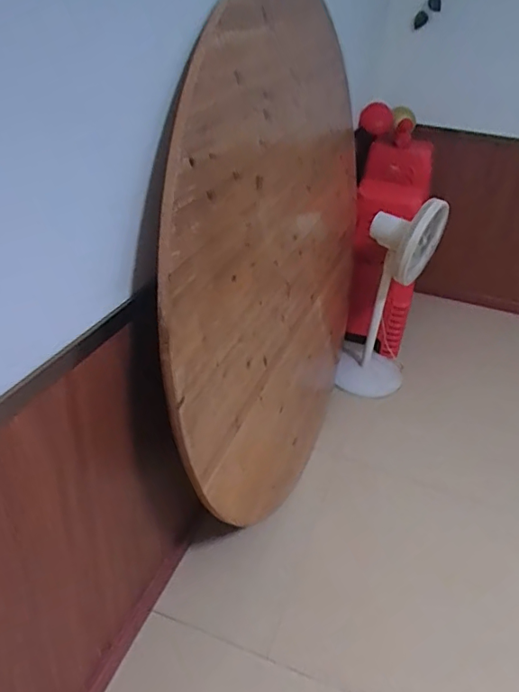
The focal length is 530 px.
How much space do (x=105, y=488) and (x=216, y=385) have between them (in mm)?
316

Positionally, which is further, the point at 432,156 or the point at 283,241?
the point at 432,156

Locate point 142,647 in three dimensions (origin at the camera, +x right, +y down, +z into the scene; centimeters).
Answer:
(-29.8, 77.0, 138.7)

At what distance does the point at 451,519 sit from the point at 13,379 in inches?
65.65

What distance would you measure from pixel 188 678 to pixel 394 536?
0.807m

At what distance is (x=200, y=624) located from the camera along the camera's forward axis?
1.466 meters

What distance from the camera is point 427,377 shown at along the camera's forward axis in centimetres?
238.8

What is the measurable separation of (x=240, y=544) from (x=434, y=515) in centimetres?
74.6

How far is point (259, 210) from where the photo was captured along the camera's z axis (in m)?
1.268

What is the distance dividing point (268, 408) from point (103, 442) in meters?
0.518

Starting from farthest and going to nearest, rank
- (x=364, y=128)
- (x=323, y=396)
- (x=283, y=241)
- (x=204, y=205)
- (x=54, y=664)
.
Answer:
(x=364, y=128)
(x=323, y=396)
(x=283, y=241)
(x=54, y=664)
(x=204, y=205)

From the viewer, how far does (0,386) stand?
72.7 centimetres

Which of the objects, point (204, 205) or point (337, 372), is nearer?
point (204, 205)

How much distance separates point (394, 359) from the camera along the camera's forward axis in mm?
2427

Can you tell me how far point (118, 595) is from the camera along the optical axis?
1.248m

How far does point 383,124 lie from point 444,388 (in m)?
1.240

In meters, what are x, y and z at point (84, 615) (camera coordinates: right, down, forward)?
(-0.371, 0.571, 1.150)

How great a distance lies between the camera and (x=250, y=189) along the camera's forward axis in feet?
3.927

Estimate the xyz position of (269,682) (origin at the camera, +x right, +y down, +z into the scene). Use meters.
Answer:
(0.027, 0.856, 1.374)

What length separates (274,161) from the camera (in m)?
1.301

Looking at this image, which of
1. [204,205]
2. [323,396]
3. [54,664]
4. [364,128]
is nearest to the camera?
[204,205]

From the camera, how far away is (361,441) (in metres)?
2.041

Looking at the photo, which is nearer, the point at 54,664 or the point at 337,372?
the point at 54,664
